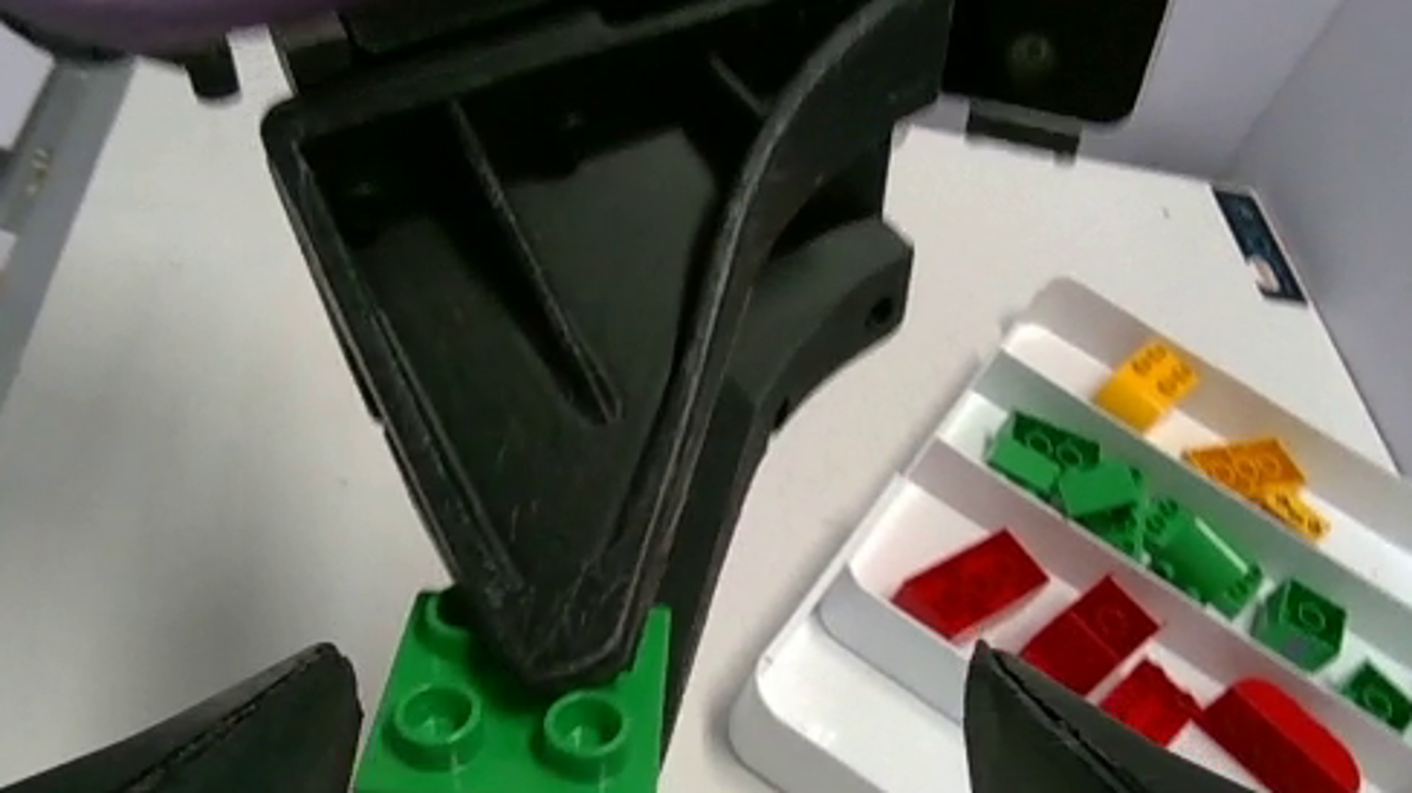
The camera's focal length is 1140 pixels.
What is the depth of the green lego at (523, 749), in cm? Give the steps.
Physical span ≈ 3.2 cm
Edge pixels: (371, 736), (660, 761)
Apparent span = sqrt((660 - 371)^2 + (761 - 736)^2) = 290 px
Depth = focal length * physical span / apparent span = 1140 * 3.2 / 290 = 12.6 cm
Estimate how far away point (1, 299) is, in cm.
49.2
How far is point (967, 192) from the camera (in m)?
0.690
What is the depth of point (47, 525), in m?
0.423
